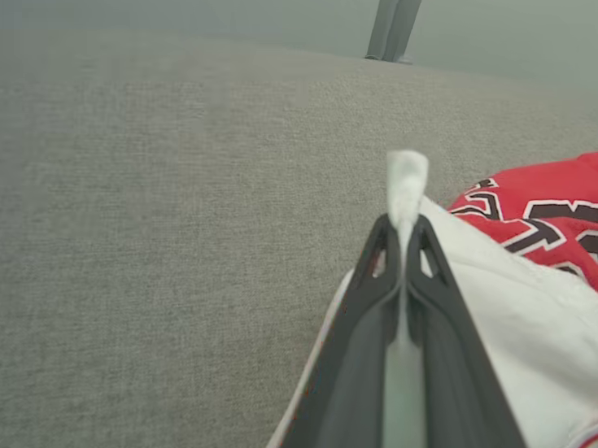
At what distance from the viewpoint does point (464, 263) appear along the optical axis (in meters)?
0.113

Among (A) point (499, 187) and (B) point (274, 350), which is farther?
(A) point (499, 187)

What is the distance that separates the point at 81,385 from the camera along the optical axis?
159 millimetres

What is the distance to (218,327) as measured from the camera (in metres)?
0.176

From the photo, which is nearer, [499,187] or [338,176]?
[499,187]

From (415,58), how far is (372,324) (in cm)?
73.7

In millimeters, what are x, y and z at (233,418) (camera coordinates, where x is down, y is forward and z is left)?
(71, 155, 23)

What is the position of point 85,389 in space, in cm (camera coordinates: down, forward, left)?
(5.8, 15.8, 7.4)

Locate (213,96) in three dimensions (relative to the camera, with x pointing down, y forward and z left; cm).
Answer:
(-8.7, 28.4, 5.7)

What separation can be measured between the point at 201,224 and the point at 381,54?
1.960 feet

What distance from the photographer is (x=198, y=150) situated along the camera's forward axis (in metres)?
0.244

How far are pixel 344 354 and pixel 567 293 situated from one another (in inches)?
3.59

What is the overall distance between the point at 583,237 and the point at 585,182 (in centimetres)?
7.8

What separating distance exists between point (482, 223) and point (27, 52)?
0.311 m

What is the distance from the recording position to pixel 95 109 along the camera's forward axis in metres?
0.257

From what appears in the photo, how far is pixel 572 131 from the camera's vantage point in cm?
33.8

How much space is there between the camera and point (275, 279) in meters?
0.192

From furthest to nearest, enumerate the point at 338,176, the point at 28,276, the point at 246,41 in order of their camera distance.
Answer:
the point at 246,41, the point at 338,176, the point at 28,276

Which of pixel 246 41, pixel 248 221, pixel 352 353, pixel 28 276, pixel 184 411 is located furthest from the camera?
pixel 246 41

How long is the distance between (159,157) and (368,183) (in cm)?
11.8

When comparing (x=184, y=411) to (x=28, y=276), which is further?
(x=28, y=276)

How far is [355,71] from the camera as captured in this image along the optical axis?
355mm

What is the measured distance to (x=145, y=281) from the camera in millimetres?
186
